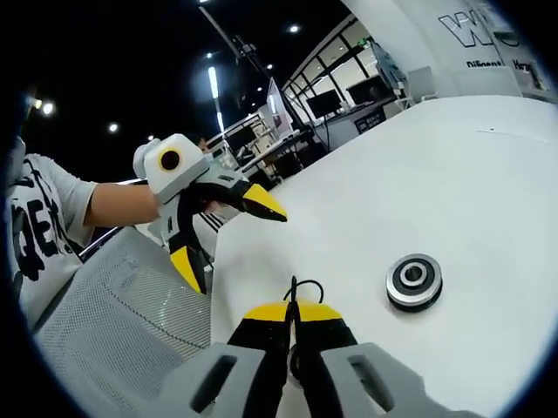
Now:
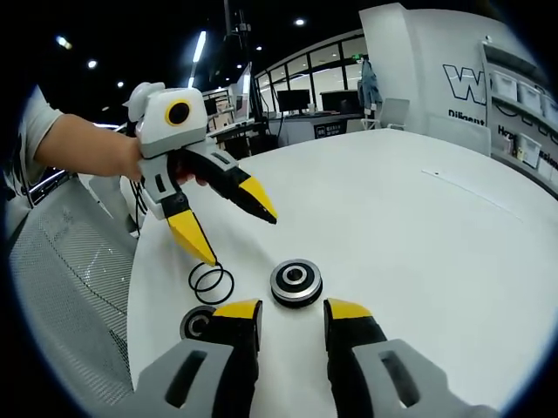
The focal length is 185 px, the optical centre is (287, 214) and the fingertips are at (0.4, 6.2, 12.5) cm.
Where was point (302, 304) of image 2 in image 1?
[423, 307]
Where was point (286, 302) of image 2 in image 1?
[407, 308]
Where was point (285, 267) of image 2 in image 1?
[402, 266]
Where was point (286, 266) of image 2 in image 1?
[403, 265]
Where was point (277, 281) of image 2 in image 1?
[394, 283]
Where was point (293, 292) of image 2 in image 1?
[412, 294]
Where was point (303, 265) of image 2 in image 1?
[422, 260]
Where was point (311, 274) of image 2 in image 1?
[431, 271]
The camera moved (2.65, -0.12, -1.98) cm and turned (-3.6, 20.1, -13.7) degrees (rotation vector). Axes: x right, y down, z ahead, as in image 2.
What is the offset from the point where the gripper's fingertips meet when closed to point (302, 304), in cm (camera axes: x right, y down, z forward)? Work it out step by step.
In image 1: (423, 307)
Lens distortion: too large to triangulate
Depth by eye ≈ 13.2 cm
Right of the camera ≈ 1.2 cm
Down from the camera ≈ 7.0 cm
Offset = (right, down, depth) - fingertips = (1.2, 7.0, 13.2) - (0.4, 6.2, 12.5) = (0.8, 0.8, 0.7) cm
If I closed now, would that point be between the fingertips? maybe
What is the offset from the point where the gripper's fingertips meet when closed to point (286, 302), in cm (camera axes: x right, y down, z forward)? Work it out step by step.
In image 1: (407, 308)
Lens distortion: too large to triangulate
Depth by eye ≈ 13.2 cm
Right of the camera ≈ -0.1 cm
Down from the camera ≈ 6.8 cm
Offset = (right, down, depth) - fingertips = (-0.1, 6.8, 13.2) - (0.4, 6.2, 12.5) = (-0.5, 0.6, 0.7) cm
If I closed now, would that point be between the fingertips? maybe
